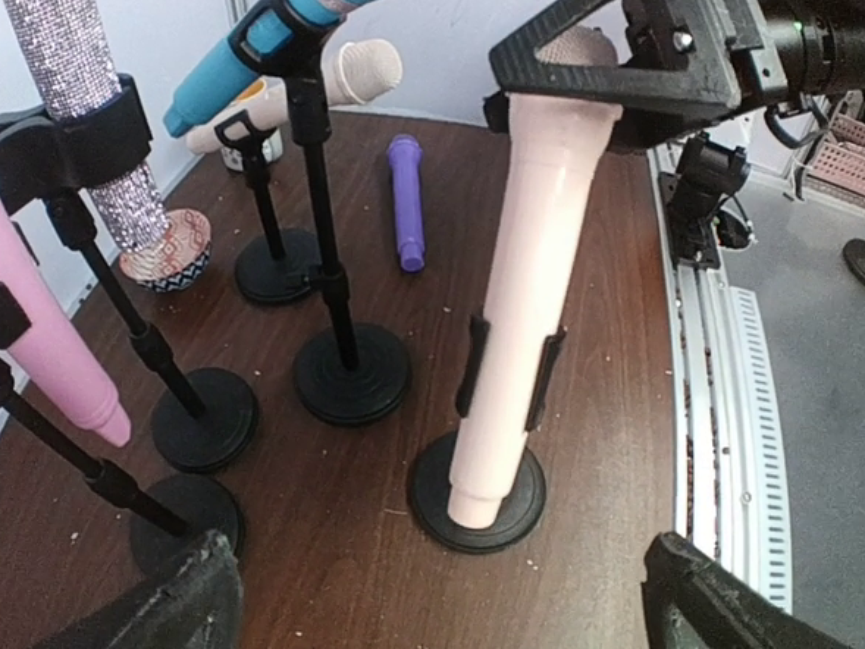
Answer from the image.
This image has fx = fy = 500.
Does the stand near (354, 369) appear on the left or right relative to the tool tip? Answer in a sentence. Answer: To grasp the stand near (354, 369), the jaws have to slide left.
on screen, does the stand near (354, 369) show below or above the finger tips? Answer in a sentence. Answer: In the photo, the stand near (354, 369) is above the finger tips.
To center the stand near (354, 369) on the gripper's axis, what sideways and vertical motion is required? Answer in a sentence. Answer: The in-plane displacement from the gripper axis to the stand near (354, 369) amounts to 0.081 m left and 0.148 m down.
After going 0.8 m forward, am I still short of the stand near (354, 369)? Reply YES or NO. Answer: NO
